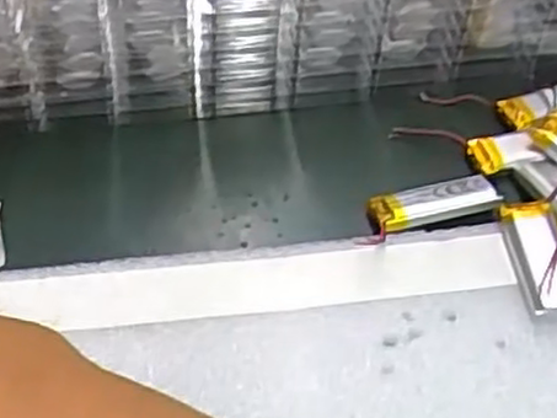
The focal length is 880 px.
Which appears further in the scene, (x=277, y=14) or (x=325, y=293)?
(x=277, y=14)

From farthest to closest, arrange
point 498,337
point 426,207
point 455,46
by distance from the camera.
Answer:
point 455,46
point 426,207
point 498,337

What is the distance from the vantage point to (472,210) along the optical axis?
0.952 ft

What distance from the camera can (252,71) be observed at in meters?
0.32

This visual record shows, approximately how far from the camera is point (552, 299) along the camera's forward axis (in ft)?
0.85

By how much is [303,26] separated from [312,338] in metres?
0.11

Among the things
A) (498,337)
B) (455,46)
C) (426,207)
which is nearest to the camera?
(498,337)

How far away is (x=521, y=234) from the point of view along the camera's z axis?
273 mm

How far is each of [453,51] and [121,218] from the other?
0.466 ft

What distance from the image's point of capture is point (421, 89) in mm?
335

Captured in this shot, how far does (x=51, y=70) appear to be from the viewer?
30.4 centimetres

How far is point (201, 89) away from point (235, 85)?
0.01 meters

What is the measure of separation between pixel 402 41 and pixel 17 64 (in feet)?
0.45

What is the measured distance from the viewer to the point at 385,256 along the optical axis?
0.908 ft

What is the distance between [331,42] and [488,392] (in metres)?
0.14

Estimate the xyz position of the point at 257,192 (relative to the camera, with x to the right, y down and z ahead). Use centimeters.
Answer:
(-0.8, -0.7, 34.9)

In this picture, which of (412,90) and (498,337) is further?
(412,90)

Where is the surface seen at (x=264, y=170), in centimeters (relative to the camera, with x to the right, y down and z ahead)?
(-0.5, -1.5, 34.5)

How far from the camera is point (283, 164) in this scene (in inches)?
13.57

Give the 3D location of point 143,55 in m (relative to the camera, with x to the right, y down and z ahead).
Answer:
(-0.048, -0.054, 0.306)

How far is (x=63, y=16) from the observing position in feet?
0.95

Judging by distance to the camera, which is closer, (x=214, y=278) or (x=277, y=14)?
(x=214, y=278)
